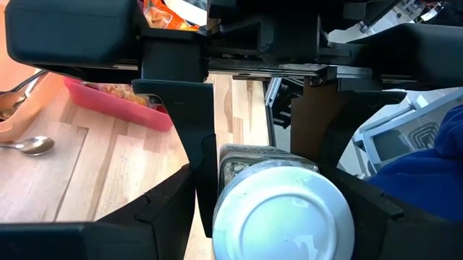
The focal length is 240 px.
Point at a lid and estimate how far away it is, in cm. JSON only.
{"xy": [283, 219], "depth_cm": 6.9}
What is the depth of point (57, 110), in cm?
36.7
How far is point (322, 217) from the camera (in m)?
0.070
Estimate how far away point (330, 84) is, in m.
0.111
